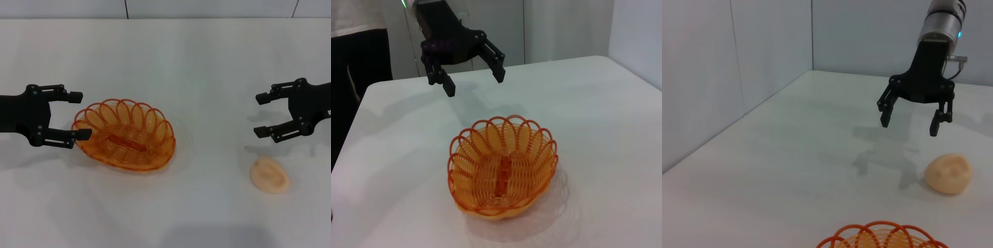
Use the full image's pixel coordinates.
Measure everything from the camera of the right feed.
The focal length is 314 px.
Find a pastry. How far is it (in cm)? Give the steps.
Pixel: (948, 174)
Edge pixels: (933, 190), (965, 158)
Span in the image = sqrt((965 - 933)^2 + (190 - 158)^2) = 45 px
True span: about 6.3 cm
Distance = focal length * true span / span in the image = 314 * 6.3 / 45 = 44.0 cm
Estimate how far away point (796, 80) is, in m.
0.906
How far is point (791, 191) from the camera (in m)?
0.455
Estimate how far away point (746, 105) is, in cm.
68.4
